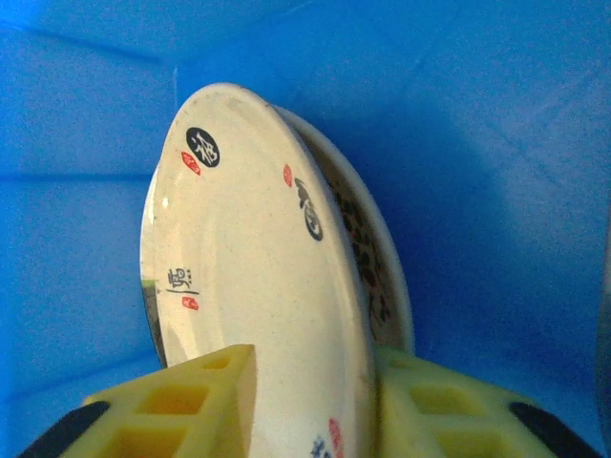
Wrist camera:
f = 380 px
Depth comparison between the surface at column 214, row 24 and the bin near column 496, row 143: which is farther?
The surface at column 214, row 24
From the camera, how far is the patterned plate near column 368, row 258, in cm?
9.4 centimeters
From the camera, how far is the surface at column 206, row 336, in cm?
16.8 centimeters
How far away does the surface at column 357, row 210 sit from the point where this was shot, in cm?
9.4 centimeters
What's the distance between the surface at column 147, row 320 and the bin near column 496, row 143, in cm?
17.2 centimeters
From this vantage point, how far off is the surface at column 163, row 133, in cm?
19.2 centimeters
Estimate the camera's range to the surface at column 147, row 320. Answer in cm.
18.8 centimeters
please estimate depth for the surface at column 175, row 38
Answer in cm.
16.1 centimeters
